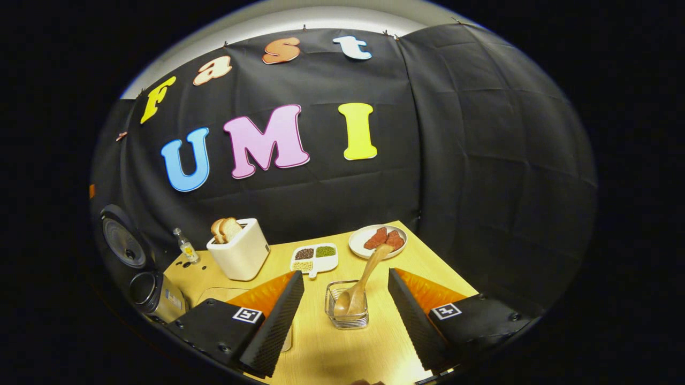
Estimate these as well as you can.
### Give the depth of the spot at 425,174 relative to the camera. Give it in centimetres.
About 89.8 centimetres

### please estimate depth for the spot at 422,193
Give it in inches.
About 37.1 inches

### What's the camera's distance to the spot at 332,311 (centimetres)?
About 26.1 centimetres

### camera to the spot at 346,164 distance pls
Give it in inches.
About 31.1 inches

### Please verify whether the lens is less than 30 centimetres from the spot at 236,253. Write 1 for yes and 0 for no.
0

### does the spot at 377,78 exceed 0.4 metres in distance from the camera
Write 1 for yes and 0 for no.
1

